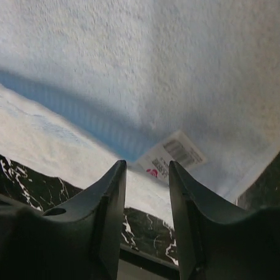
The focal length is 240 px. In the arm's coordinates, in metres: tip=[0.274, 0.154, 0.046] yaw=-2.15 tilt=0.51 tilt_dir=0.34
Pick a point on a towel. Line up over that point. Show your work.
Towel: at (166, 58)
Spot straight below the gripper: (167, 136)
Error right in the picture ≈ -0.002 m
Error up in the picture ≈ 0.057 m
Picture right, in the arm's axes = (cos(yaw), sin(yaw)) = (cos(-2.15), sin(-2.15)) = (-0.547, -0.837)
Picture up, in the arm's axes = (-sin(yaw), cos(yaw)) = (0.837, -0.547)
Move = error right × picture right + error up × picture up = -0.002 × (-0.547, -0.837) + 0.057 × (0.837, -0.547) = (0.049, -0.030) m
New position = tip + move = (0.274, 0.154) + (0.049, -0.030) = (0.323, 0.124) m
Length of the move = √(0.049² + (-0.030)²) = 0.057 m
Lined up already (within 0.02 m)? 0.057 ≥ 0.02, so no
